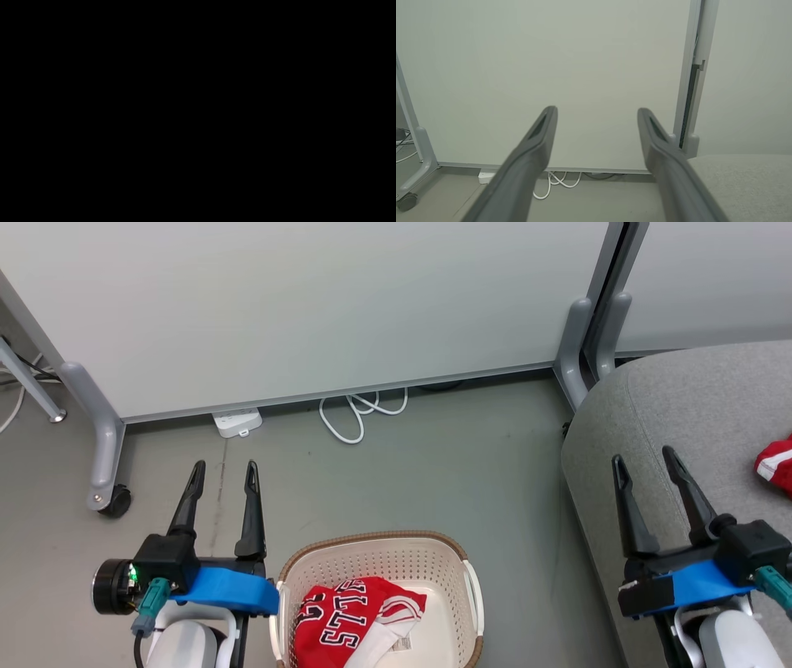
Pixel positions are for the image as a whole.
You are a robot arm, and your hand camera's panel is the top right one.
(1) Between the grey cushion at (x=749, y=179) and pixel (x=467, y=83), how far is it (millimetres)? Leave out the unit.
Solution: 824
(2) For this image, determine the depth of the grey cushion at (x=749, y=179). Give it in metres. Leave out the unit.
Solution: 0.341
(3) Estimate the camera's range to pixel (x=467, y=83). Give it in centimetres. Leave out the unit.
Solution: 70.6
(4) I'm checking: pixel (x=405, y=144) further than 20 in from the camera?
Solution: Yes
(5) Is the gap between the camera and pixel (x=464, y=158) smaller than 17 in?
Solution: No
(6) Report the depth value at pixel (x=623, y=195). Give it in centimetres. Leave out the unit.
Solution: 78.1
